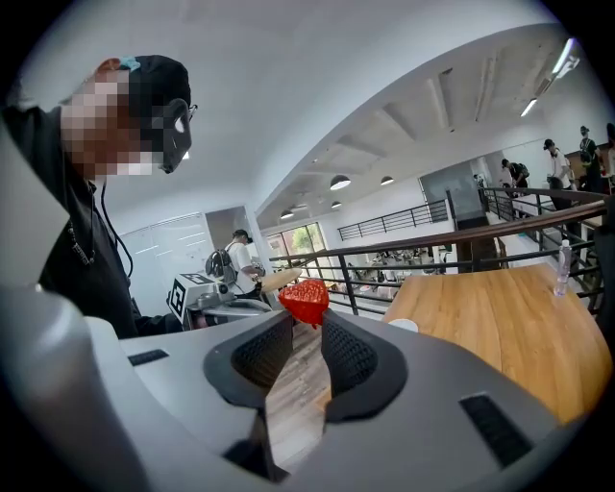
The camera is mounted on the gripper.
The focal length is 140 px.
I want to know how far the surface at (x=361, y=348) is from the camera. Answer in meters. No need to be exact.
Around 0.06 meters.

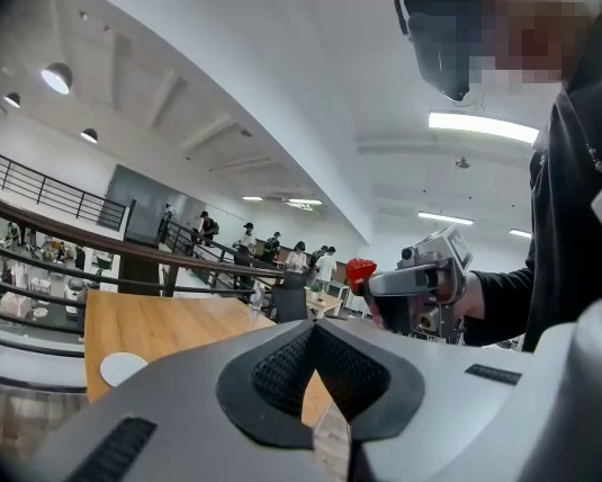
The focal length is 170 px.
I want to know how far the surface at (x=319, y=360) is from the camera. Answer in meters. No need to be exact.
Around 0.09 meters.

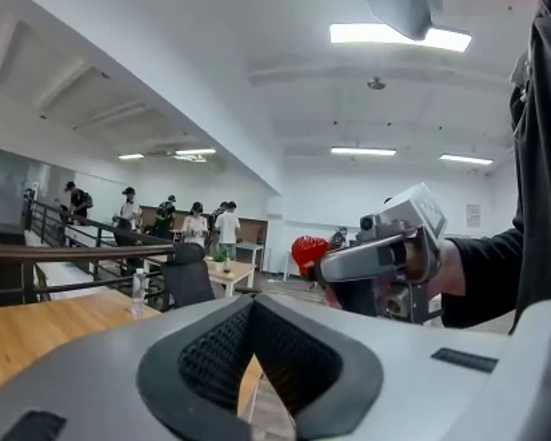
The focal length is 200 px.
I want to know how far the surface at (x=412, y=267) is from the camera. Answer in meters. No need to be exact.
Around 0.20 meters.

